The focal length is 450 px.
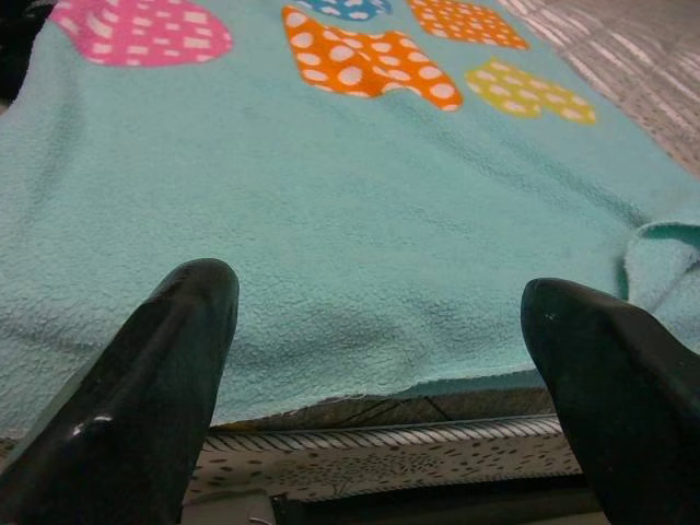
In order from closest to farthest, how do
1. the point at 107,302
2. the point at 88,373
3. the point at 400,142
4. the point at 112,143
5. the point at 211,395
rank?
1. the point at 88,373
2. the point at 211,395
3. the point at 107,302
4. the point at 112,143
5. the point at 400,142

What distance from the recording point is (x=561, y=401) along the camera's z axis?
0.084 m

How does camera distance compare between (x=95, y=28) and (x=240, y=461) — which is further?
(x=95, y=28)

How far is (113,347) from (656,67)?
746 mm

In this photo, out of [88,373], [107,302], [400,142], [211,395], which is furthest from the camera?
[400,142]

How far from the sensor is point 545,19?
64.2cm

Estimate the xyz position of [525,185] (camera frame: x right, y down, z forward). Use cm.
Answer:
(10.9, -5.0, 28.7)

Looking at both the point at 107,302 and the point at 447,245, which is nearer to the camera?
the point at 107,302

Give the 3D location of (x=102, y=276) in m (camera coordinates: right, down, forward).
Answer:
(-0.096, 0.005, 0.169)

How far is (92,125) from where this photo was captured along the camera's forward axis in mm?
229

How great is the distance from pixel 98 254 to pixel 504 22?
0.568 metres

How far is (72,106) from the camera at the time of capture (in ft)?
0.772

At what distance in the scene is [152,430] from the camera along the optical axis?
2.47 inches

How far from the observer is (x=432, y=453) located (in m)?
0.254

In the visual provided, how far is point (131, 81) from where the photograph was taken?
0.871 feet

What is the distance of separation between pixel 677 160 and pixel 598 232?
0.208 m

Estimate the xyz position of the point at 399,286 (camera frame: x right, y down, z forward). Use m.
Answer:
(0.020, 0.010, 0.201)

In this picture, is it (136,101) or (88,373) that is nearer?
(88,373)

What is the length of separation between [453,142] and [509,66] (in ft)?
0.680

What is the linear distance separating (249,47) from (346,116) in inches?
4.17

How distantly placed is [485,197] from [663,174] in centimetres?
18.8

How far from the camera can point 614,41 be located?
0.645m

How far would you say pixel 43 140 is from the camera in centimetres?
21.2
